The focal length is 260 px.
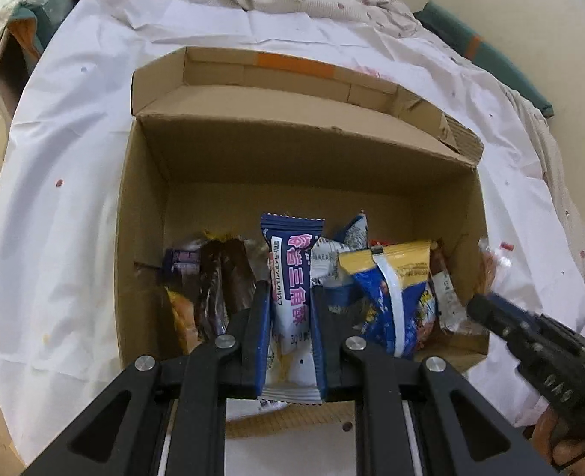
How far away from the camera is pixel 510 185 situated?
414 millimetres

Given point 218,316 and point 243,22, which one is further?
point 243,22

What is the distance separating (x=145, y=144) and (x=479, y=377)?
0.428m

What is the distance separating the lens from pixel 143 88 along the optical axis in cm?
12.5

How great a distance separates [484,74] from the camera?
530 millimetres

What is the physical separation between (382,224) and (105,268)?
289 mm

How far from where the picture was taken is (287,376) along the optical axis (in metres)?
0.103

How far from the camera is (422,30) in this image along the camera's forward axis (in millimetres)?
733

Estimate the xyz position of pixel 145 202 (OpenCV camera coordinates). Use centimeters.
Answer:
(-9.6, -2.3, 15.3)

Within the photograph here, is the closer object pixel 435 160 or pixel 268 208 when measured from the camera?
pixel 435 160

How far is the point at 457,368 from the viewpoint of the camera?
0.173 meters

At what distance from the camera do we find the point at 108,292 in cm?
19.9

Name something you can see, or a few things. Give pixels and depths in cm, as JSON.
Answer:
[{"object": "dark brown wrapper", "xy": [218, 280], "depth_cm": 17.8}, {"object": "white sheet", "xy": [73, 173], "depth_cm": 22.1}, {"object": "blue-and-white pack", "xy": [290, 293], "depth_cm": 10.9}, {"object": "box", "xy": [150, 216], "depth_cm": 16.9}, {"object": "orange strip", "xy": [295, 64], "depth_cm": 27.0}, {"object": "yellow-and-blue bag", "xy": [390, 293], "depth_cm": 16.5}]

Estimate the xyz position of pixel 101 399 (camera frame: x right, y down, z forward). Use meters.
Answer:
(-0.052, 0.045, 0.048)

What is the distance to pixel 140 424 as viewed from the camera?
4.4cm

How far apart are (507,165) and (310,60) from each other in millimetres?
535

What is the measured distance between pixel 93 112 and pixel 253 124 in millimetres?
289

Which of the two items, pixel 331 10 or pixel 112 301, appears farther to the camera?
pixel 331 10
